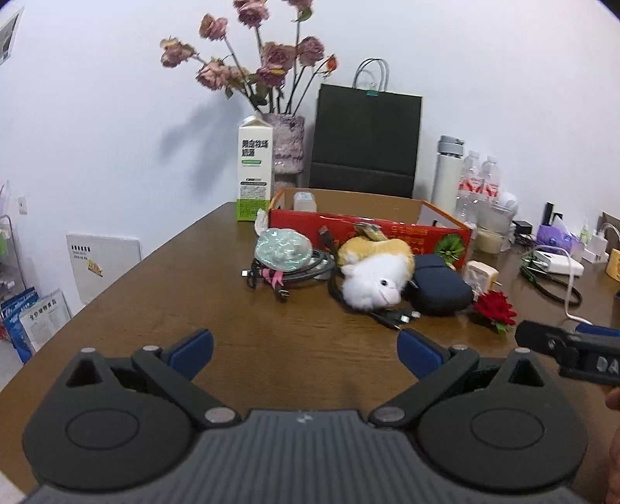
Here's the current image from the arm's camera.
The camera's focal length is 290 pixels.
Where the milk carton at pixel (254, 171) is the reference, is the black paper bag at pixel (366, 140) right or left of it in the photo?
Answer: Right
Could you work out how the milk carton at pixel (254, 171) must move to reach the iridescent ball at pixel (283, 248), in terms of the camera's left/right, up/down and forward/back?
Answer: 3.1 inches to the right, then 6.5 inches down, then 9.4 inches back
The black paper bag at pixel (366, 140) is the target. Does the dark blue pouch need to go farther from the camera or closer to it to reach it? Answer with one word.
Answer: Farther
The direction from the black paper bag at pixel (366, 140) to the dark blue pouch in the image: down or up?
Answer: Down
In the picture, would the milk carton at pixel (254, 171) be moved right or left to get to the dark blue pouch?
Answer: Right
